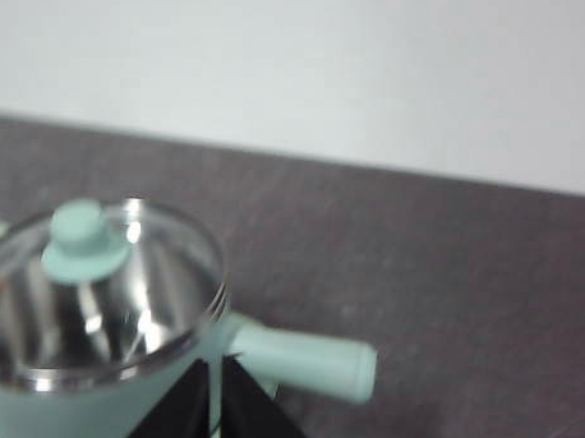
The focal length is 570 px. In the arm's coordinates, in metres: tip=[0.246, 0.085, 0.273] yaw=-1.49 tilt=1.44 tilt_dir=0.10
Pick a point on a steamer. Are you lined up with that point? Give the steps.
Steamer: at (81, 414)
Where the gripper would land if lowered vertically: below the picture
Offset right in the picture ≈ -0.076 m
Offset up in the picture ≈ 0.112 m
Picture right, in the arm's axes = (cos(yaw), sin(yaw)) = (cos(-1.49), sin(-1.49)) = (0.081, -0.997)
Picture up, in the arm's axes = (-sin(yaw), cos(yaw)) = (0.997, 0.081)
Move = offset right · picture right + offset up · picture up = -0.076 · (0.081, -0.997) + 0.112 · (0.997, 0.081) = (0.106, 0.085) m
Target = tip + move = (0.246, 0.085) + (0.106, 0.085) = (0.352, 0.170) m
Length of the move = √(0.106² + 0.085²) = 0.136 m
Lined up (within 0.02 m)? 0.136 ≥ 0.02, so no
